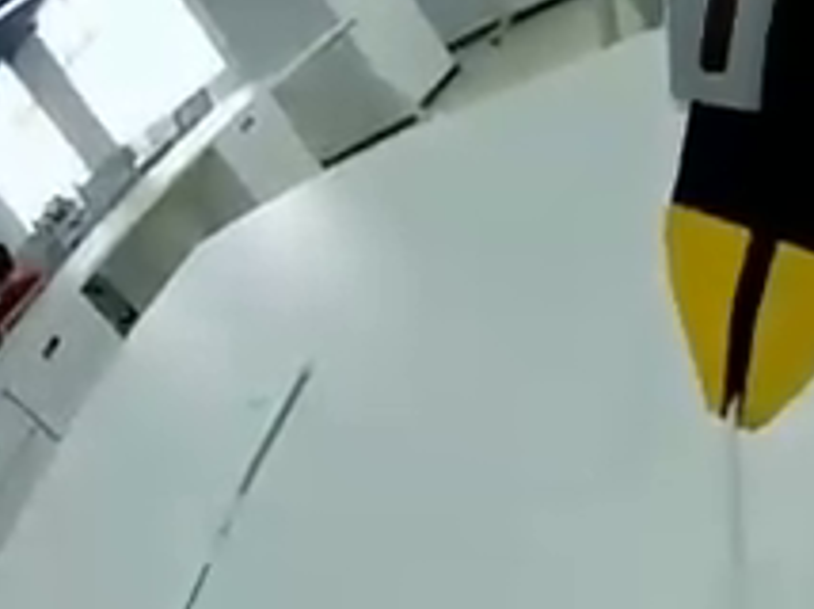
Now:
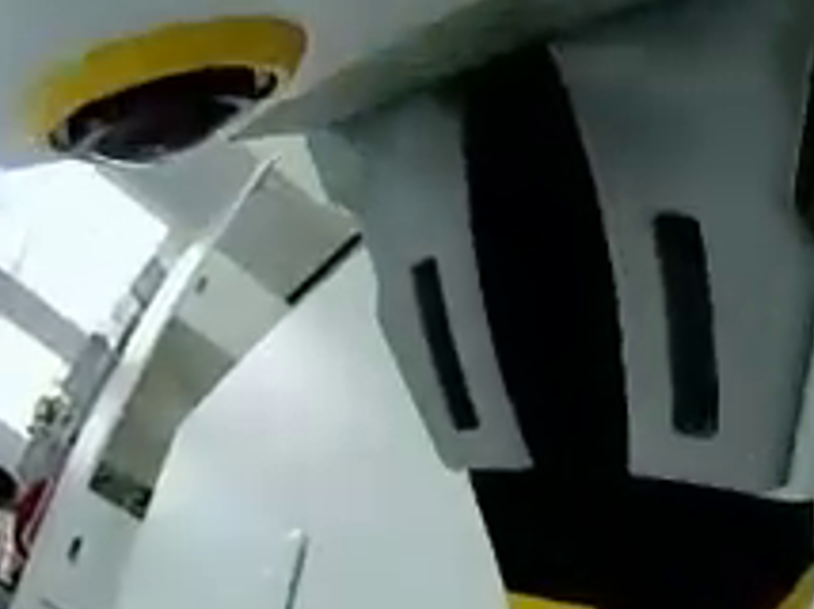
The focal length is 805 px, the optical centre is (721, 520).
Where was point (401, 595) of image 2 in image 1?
[393, 443]
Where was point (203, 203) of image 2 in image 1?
[268, 49]
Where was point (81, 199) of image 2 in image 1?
[151, 15]
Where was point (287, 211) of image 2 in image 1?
[346, 75]
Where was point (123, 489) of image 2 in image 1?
[112, 303]
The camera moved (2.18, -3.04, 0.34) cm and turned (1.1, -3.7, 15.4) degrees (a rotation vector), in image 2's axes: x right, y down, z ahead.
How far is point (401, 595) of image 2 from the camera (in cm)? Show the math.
Same point in image 1: (393, 443)
Lens distortion: too large to triangulate
Depth ≈ 42.4 cm
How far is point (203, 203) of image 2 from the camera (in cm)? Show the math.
Same point in image 1: (268, 49)
Lens distortion: too large to triangulate
Depth ≈ 338.6 cm
